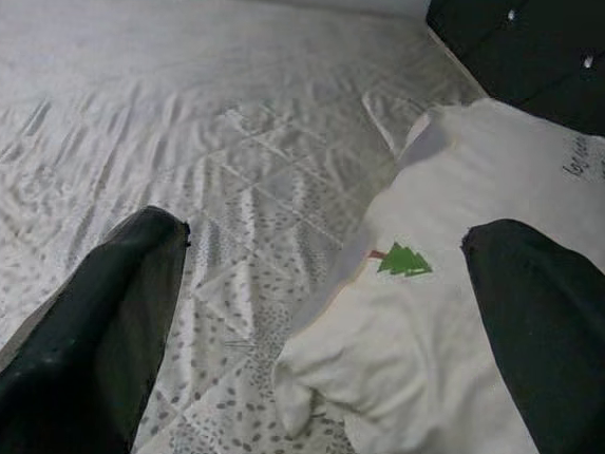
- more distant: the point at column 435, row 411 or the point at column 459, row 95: The point at column 459, row 95
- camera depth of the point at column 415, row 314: 0.35 meters
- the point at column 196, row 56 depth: 0.88 meters
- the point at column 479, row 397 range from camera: 0.32 meters
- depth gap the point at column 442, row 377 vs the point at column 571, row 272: 0.26 meters
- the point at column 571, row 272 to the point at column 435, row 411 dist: 0.29 meters
